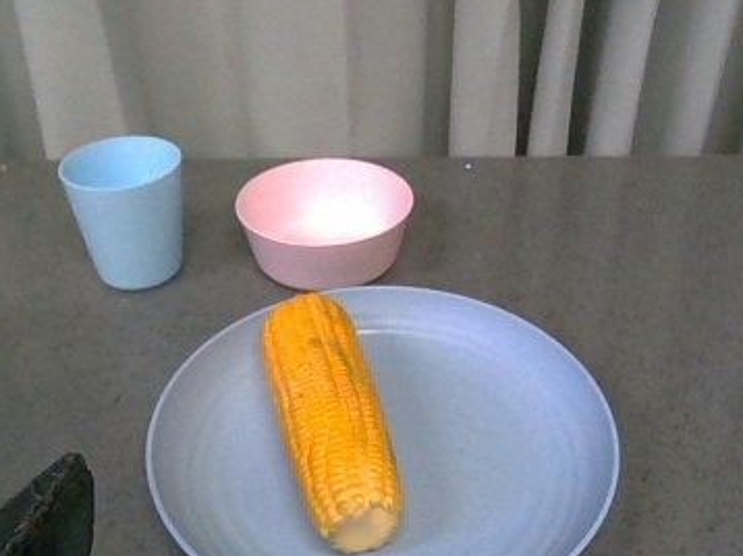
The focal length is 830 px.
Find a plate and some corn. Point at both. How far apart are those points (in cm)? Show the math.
Plate: pixel (503, 432), depth ≈ 42.0 cm
Corn: pixel (328, 407), depth ≈ 37.5 cm
Gap in the image plane ≈ 8.9 cm
Depth gap = 42.0 - 37.5 = 4.5 cm
Straight-line distance = √(gap in the image plane² + depth gap²) = √(8.9² + 4.5²) = 10.0 cm
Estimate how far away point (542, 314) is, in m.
0.517
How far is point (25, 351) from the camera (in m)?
0.491
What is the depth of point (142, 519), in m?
0.383
